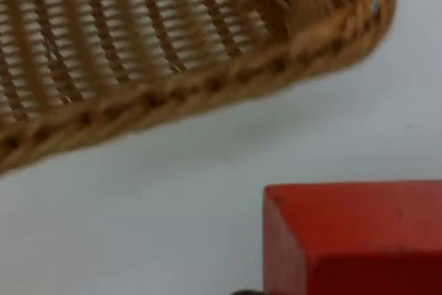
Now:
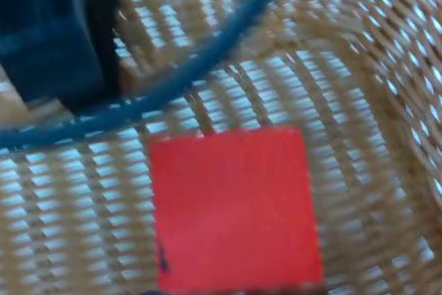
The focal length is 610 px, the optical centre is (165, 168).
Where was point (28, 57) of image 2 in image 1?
moved
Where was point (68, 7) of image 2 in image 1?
out of view
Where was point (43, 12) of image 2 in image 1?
out of view
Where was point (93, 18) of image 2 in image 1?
out of view
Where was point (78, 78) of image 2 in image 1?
out of view
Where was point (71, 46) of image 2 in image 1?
out of view
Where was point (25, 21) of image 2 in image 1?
out of view
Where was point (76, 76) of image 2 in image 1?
out of view
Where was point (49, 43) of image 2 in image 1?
out of view
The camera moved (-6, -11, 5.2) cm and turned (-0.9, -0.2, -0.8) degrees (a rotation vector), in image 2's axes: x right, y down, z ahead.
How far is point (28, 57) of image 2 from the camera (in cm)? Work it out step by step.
In image 1: it moved, so can't triangulate
Depth by eye ~ 14.2 cm
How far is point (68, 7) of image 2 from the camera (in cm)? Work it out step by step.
In image 1: out of view, so can't triangulate
Depth by eye ~ 13.9 cm
